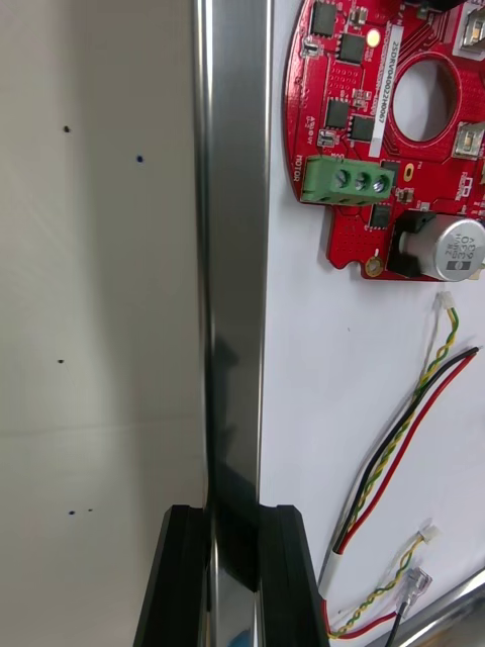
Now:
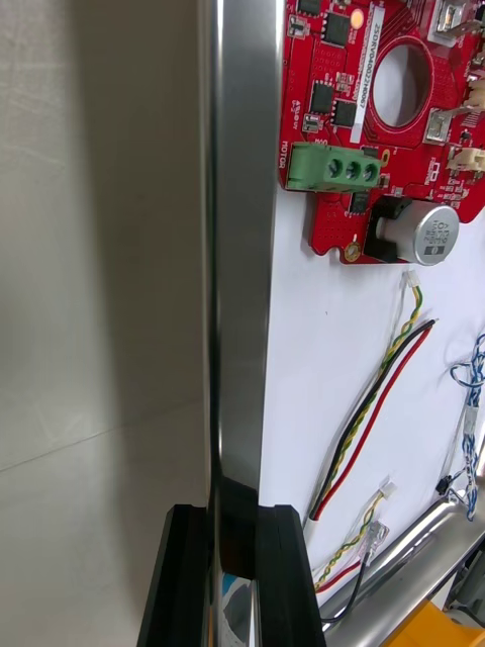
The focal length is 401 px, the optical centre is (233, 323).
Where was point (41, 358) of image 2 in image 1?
out of view
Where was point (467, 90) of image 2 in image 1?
out of view
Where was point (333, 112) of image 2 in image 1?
moved
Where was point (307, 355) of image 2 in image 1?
out of view
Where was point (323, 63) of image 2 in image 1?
moved
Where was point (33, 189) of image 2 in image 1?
out of view
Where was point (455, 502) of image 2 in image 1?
out of view
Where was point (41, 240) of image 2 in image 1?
out of view
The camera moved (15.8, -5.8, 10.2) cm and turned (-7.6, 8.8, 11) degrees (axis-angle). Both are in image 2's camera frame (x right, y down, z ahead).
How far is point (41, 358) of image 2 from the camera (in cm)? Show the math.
Same point in image 1: out of view, so can't triangulate
Depth by eye ≈ 10.1 cm
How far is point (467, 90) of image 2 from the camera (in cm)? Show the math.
Same point in image 1: out of view, so can't triangulate
Depth by eye ≈ 13.9 cm
